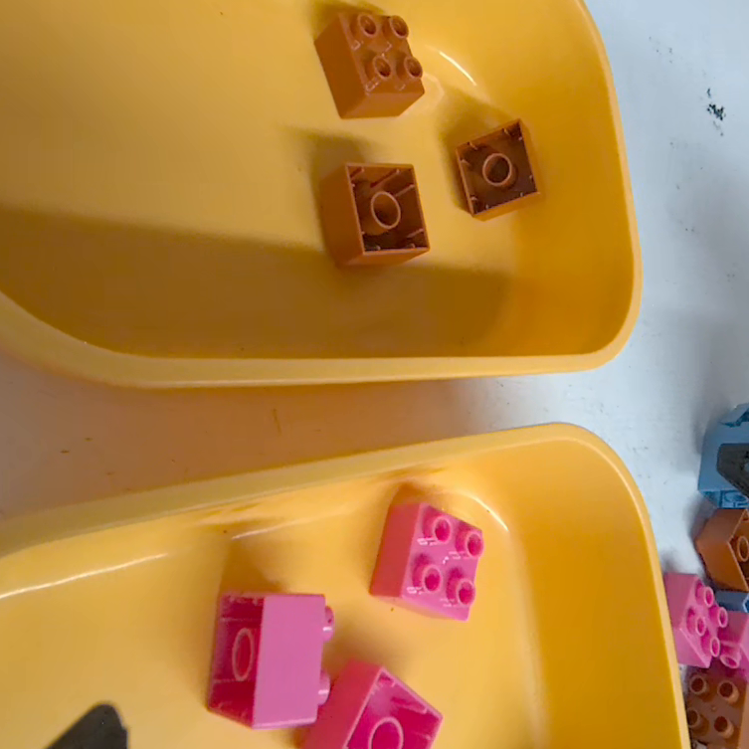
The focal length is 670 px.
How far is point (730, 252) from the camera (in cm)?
48.7
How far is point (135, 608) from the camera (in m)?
0.189
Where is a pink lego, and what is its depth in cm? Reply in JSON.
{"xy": [272, 629], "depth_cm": 18.2}
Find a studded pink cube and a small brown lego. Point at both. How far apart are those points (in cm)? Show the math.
Studded pink cube: pixel (431, 546), depth ≈ 23.7 cm
Small brown lego: pixel (371, 70), depth ≈ 25.4 cm
Difference across the image ≈ 16.6 cm
Depth difference = 25.4 - 23.7 = 1.7 cm
Total distance = √(difference across the image² + depth difference²) = √(16.6² + 1.7²) = 16.7 cm
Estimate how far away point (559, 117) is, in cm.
30.2
